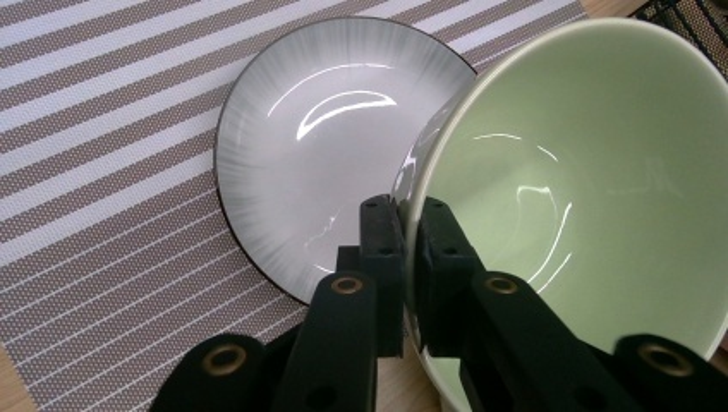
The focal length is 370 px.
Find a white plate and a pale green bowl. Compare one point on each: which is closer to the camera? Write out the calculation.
White plate: pixel (340, 93), depth ≈ 24.3 cm
Pale green bowl: pixel (572, 158), depth ≈ 17.3 cm
Depths: 17.3 < 24.3
Closer: pale green bowl
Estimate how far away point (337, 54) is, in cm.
23.5
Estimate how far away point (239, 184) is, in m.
0.210
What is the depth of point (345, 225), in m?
0.233
